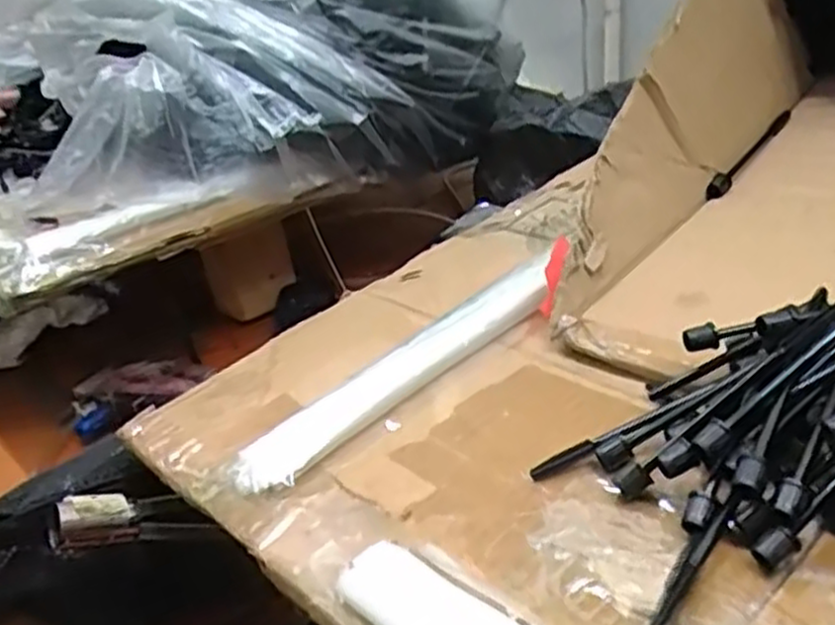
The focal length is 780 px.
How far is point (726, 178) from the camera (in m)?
0.465
